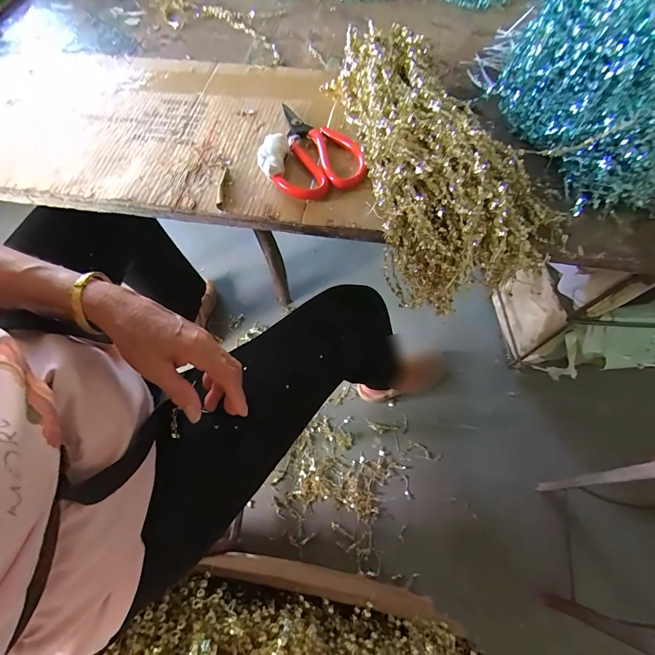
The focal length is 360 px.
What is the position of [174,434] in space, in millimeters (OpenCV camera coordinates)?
(-149, 104, 352)

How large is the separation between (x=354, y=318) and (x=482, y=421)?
58.2 cm

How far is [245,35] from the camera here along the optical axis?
573 millimetres

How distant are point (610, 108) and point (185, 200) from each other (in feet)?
1.487

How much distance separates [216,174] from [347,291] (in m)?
0.218

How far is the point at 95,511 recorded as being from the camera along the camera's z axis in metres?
0.271

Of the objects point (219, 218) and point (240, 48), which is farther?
point (240, 48)

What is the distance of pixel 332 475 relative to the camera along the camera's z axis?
0.819 m

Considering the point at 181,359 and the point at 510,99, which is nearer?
the point at 181,359

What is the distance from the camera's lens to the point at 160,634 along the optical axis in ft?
1.290

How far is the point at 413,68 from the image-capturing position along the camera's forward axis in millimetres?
425

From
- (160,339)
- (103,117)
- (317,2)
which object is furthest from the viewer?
(317,2)

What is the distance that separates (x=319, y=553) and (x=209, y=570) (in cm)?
31.9

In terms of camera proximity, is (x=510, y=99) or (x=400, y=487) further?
(x=400, y=487)

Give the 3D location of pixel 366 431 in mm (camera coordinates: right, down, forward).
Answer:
(93, 249, 867)

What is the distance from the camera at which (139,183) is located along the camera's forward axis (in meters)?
0.444

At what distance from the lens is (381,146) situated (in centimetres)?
38.9

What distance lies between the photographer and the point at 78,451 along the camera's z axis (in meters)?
0.273

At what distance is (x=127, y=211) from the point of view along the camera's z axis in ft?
1.426

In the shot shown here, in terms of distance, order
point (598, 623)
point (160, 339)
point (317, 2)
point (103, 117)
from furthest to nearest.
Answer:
point (317, 2), point (598, 623), point (103, 117), point (160, 339)

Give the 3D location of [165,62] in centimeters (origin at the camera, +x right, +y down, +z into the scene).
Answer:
(-24.4, -39.9, 54.6)

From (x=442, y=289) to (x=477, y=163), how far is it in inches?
4.91

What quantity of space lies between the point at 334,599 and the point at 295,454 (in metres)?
0.377
